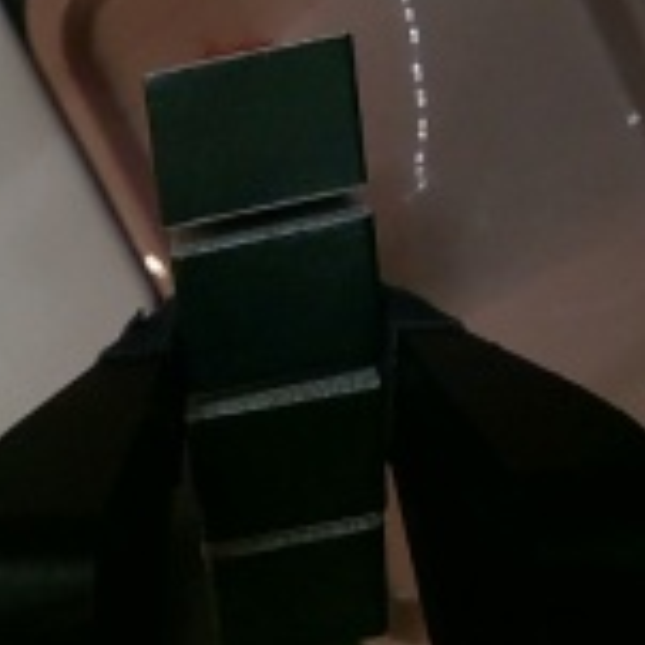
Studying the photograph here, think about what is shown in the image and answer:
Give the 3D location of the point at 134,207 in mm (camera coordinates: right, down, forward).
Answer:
(-62, -28, 213)

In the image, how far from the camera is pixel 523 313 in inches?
8.83

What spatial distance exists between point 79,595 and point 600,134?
0.19 meters

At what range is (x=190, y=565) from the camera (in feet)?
0.80

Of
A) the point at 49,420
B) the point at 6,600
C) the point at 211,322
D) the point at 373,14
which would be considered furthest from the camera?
the point at 373,14

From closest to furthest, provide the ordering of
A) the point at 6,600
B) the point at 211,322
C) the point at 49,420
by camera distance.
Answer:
1. the point at 6,600
2. the point at 49,420
3. the point at 211,322

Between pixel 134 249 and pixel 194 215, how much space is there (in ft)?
0.38

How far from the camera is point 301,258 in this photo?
116 mm

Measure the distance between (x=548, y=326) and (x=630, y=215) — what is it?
0.04 m

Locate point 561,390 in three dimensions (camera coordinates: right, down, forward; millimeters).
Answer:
(33, 7, 98)

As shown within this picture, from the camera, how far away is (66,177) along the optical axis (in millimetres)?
215

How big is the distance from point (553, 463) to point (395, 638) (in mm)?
173

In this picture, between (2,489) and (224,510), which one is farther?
(224,510)

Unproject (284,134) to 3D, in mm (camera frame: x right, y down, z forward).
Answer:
(-7, -24, 112)

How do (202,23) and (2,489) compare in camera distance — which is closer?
(2,489)

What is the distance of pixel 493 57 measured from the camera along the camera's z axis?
20.8cm

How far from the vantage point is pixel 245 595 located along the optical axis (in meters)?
0.12

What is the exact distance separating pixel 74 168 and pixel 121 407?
5.56 inches

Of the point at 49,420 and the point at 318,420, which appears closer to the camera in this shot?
the point at 49,420

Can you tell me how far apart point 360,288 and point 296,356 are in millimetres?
14

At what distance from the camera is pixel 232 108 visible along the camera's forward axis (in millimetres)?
110

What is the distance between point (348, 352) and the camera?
0.12 metres

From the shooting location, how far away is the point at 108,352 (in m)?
0.11
